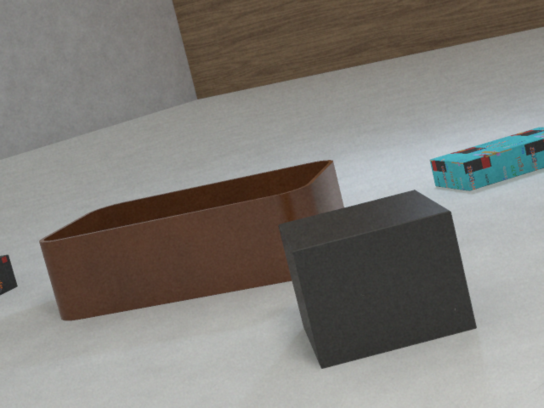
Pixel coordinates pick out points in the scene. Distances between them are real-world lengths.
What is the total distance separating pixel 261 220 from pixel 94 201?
3.771 ft

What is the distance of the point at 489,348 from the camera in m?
0.737

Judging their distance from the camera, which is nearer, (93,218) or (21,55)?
(93,218)

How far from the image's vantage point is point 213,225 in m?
1.081

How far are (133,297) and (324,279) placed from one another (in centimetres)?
39.4

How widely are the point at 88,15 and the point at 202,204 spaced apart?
12.655 feet

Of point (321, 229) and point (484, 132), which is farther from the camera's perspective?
point (484, 132)

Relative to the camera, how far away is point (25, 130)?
459.5 centimetres

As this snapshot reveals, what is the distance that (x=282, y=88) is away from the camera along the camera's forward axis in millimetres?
4565

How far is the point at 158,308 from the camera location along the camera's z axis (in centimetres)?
109.7

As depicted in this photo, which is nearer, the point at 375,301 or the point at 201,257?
the point at 375,301

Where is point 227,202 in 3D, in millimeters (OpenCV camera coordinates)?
(-53, -2, 1274)

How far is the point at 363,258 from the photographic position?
2.532 ft

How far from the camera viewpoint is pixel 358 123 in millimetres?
2410

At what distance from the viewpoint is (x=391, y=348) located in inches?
30.82

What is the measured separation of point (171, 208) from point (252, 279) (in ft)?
0.796

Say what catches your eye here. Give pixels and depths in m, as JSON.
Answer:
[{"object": "bin", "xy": [184, 241], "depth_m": 1.092}]

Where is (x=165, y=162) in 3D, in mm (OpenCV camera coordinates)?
(-261, -101, 2610)
